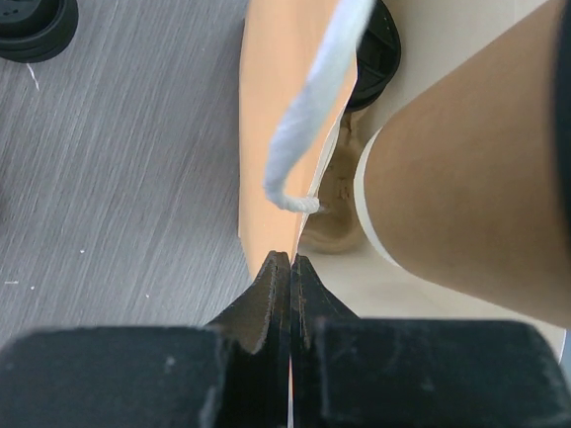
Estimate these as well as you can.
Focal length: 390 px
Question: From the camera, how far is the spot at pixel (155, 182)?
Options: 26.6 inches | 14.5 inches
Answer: 14.5 inches

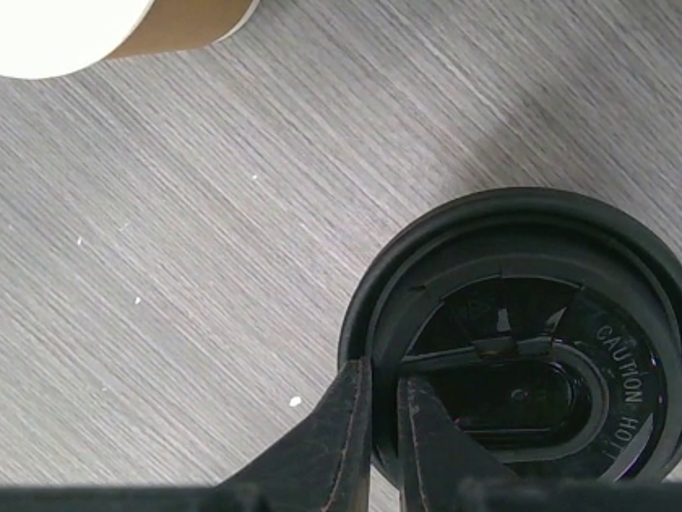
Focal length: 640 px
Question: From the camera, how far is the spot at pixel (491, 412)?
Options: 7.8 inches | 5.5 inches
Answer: 5.5 inches

